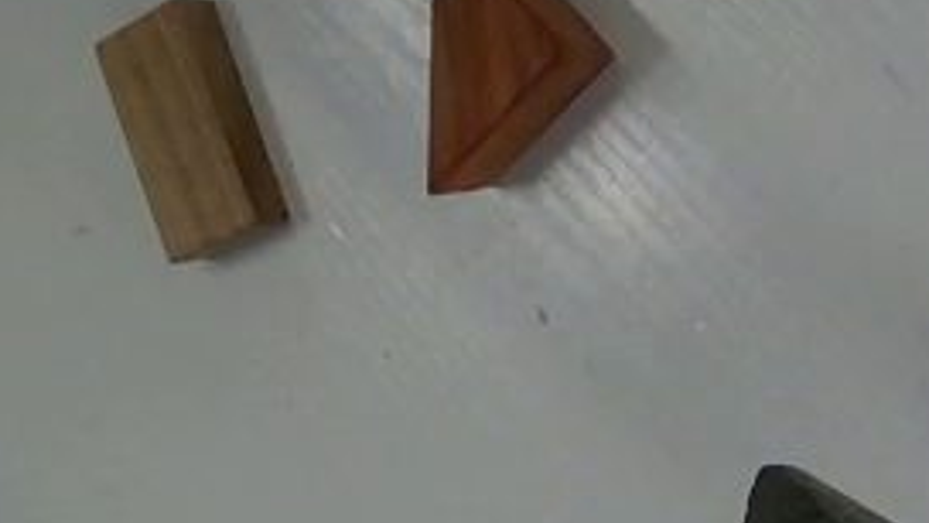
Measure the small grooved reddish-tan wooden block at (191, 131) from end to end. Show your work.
True span ≈ 5.9 cm
Edge pixels: (151, 15), (230, 241)
Span in pixels = √((230 − 151)² + (241 − 15)²) = 239 px
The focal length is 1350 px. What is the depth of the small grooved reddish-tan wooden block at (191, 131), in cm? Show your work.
Distance = focal length × true span ÷ span in pixels = 1350 × 5.9 ÷ 239 = 33.3 cm
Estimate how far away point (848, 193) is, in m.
0.268
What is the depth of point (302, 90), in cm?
32.7
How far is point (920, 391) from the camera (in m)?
0.266
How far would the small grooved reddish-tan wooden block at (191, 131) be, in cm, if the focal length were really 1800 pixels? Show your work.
Distance = focal length × true span ÷ span in pixels = 1800 × 5.9 ÷ 239 = 44.4 cm
